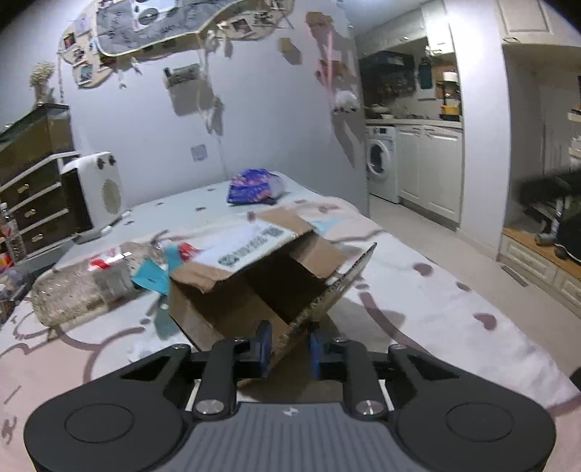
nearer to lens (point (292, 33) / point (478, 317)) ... Point (478, 317).
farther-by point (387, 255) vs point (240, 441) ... 27.2 cm.
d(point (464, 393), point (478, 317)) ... 19.0 cm.
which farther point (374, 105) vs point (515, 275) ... Point (374, 105).
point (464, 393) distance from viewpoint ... 5.7 cm.
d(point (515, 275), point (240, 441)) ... 196.2 cm.
